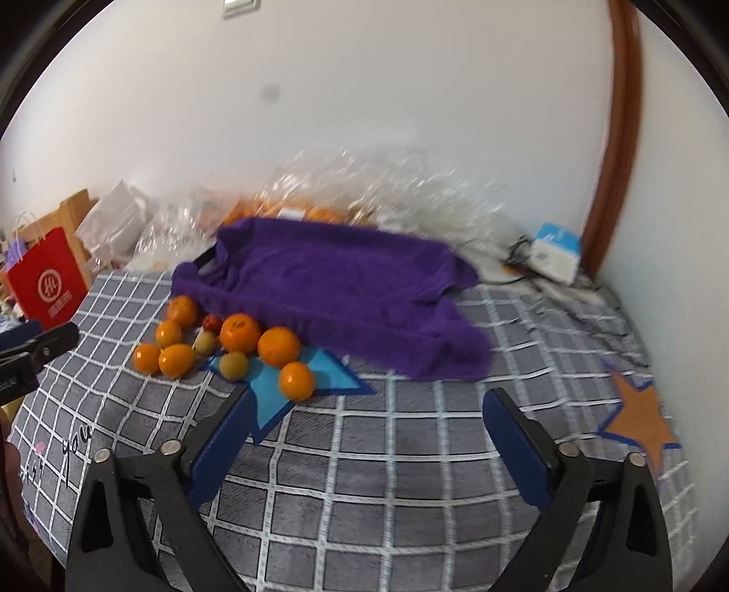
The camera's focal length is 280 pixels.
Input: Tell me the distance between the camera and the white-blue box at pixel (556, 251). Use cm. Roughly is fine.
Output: 39 cm
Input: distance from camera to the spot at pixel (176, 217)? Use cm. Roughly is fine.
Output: 40 cm
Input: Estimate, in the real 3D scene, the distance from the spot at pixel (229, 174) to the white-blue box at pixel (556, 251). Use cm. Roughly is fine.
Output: 67 cm
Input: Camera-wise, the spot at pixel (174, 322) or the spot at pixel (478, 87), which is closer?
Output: the spot at pixel (174, 322)
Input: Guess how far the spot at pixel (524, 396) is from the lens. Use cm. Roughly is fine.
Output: 23 cm
